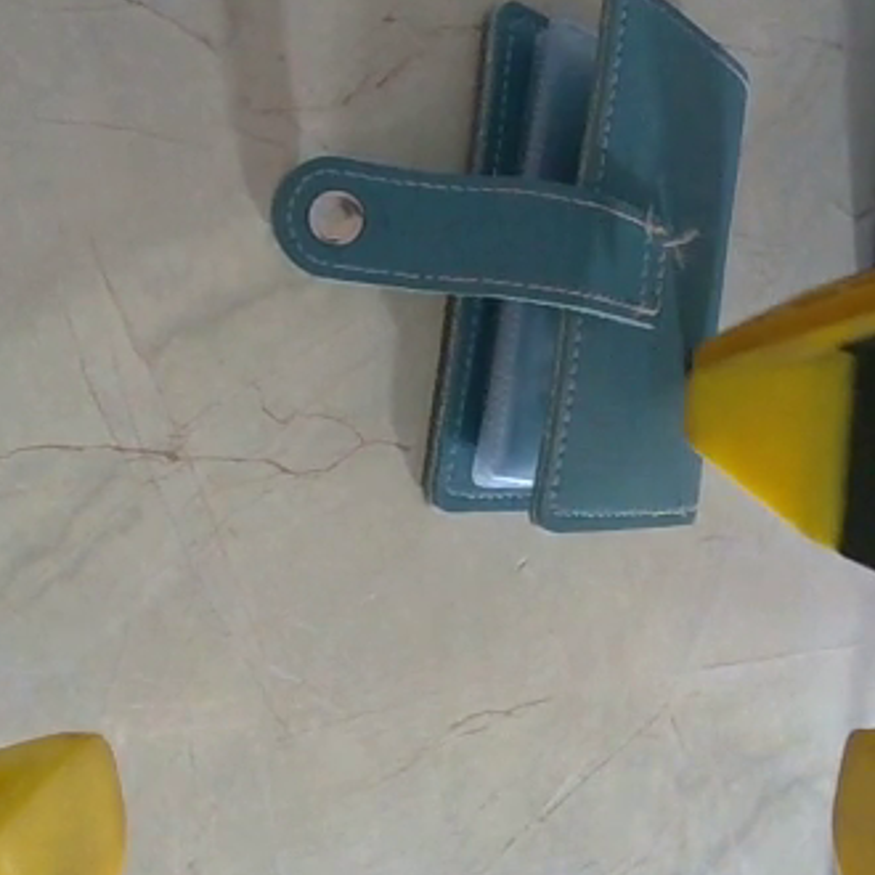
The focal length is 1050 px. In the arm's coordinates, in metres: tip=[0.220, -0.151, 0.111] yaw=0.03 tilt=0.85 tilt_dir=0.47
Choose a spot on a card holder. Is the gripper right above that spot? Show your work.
Card holder: pixel (608, 255)
Going straight down, the gripper lands at: (28, 571)
Gap right in the image: about 0.092 m
Gap up in the image: about 0.047 m
Image right, in the arm's axes = (cos(yaw), sin(yaw)) = (cos(0.03), sin(0.03)) = (1.000, 0.030)
Image up, in the arm's axes = (-sin(yaw), cos(yaw)) = (-0.030, 1.000)
Move = gap right * image right + gap up * image up = 0.092 * (1.000, 0.030) + 0.047 * (-0.030, 1.000) = (0.091, 0.050) m
Target = tip + move = (0.220, -0.151) + (0.091, 0.050) = (0.311, -0.101) m
Length of the move = sqrt(0.091^2 + 0.050^2) = 0.104 m
Lined up (within 0.02 m)? 0.104 >= 0.02, so no
